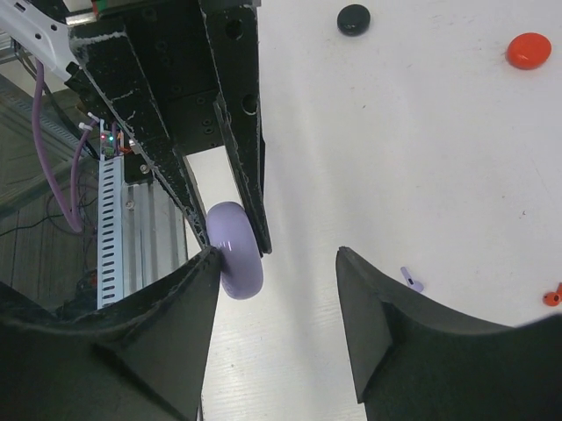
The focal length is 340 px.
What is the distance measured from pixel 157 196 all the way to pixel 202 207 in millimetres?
333

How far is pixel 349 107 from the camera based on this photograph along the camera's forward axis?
0.476 metres

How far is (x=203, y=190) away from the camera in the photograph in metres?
0.472

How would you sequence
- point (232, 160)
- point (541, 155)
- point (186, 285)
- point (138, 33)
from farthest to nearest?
1. point (541, 155)
2. point (232, 160)
3. point (138, 33)
4. point (186, 285)

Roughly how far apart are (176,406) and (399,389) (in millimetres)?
55

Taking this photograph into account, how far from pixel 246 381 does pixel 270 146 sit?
0.979 feet

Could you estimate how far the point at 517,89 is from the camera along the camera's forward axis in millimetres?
443

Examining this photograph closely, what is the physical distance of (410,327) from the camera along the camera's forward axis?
0.067 metres

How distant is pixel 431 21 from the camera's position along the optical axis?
49.9 cm

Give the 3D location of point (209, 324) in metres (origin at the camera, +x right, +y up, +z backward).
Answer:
(-0.027, -0.041, -0.125)

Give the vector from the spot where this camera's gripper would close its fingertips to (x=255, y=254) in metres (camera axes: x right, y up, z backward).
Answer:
(-0.011, -0.002, -0.013)

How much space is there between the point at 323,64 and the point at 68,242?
1.268m

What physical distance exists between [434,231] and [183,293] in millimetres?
374

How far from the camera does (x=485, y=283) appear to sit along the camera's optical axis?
377 millimetres

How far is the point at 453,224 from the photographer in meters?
0.403

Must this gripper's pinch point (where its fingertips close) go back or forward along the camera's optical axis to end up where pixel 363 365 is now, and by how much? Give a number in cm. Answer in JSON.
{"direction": "back", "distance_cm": 4.5}

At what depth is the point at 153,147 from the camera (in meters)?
0.156

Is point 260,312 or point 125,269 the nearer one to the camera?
point 260,312

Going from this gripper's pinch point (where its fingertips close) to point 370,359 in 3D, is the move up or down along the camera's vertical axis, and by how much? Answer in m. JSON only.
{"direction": "down", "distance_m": 0.024}

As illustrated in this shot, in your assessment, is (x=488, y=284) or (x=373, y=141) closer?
(x=488, y=284)

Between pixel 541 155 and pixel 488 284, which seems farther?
pixel 541 155

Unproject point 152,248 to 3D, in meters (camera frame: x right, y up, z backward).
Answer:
(-0.175, -0.048, -0.460)

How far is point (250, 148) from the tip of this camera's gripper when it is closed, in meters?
0.054

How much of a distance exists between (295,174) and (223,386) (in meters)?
0.272

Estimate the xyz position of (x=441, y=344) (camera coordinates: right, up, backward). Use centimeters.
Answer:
(2.5, -2.1, -5.4)

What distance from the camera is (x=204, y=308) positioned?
0.117 meters

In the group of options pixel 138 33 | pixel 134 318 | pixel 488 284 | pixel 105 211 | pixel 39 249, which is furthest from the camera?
pixel 39 249
